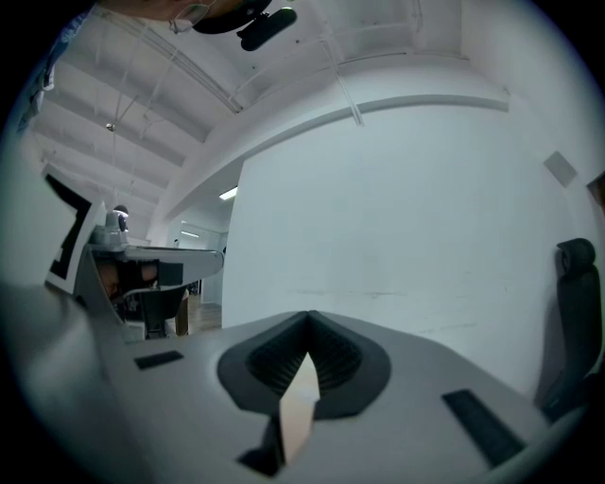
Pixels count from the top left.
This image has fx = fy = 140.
Operator: How far do you reckon the surface at column 225, row 120 is from the surface at column 397, row 208? Tell me briefly.
Robot: ~3.133 metres
Operator: How far is the surface at column 384, row 209 away from the surface at column 215, row 144? Tell me briefly.
Robot: About 2.630 metres, straight-line.
Operator: what is distance between the surface at column 231, row 195 and the surface at column 395, row 232
Tell me briefly.
Robot: Straight line: 3.725 metres.
Operator: Say the depth of the surface at column 299, row 143. Tell me briefly.
Robot: Roughly 0.914 metres.
Operator: Is the surface at column 395, row 232 located more distant from the camera compared to the surface at column 215, row 144? Answer yes or no.
Robot: no
Operator: I'd like the distance from the camera to the surface at column 225, row 120. Answer in a sentence.
Robot: I'd estimate 1.967 metres.
